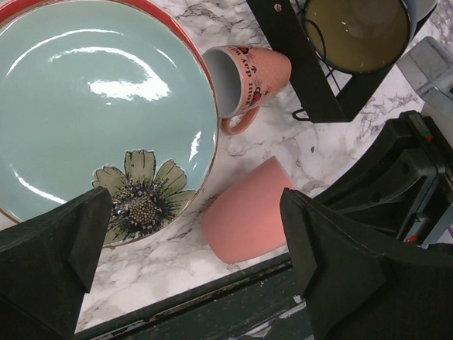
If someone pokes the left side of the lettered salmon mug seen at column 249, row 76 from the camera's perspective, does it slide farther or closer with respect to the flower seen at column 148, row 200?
Farther
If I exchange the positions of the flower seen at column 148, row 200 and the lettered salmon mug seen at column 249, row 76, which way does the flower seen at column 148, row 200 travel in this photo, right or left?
Right
